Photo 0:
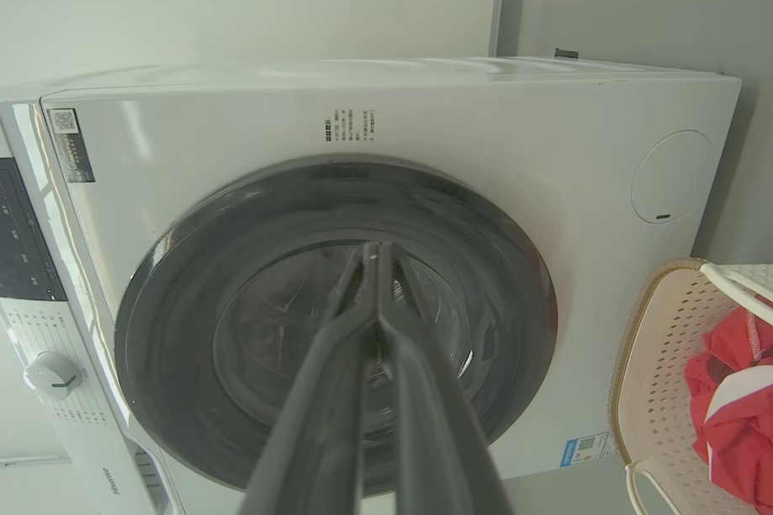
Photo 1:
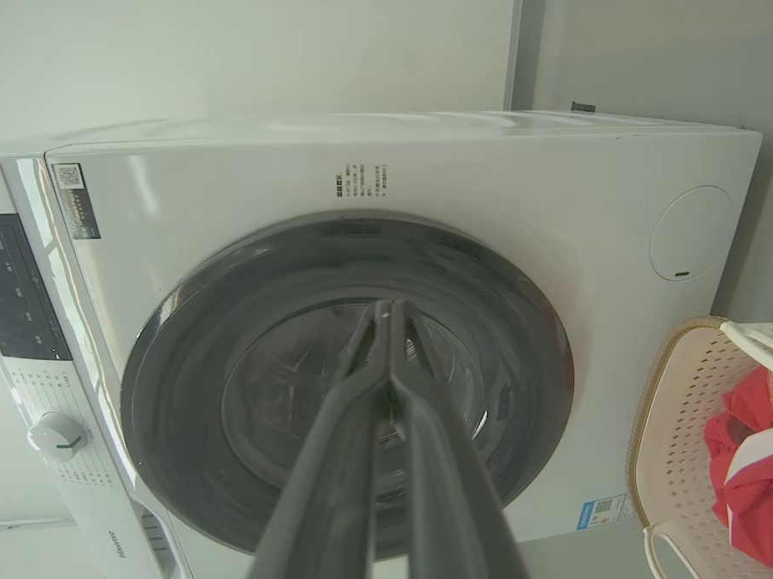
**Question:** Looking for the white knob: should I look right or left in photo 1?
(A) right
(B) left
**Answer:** B

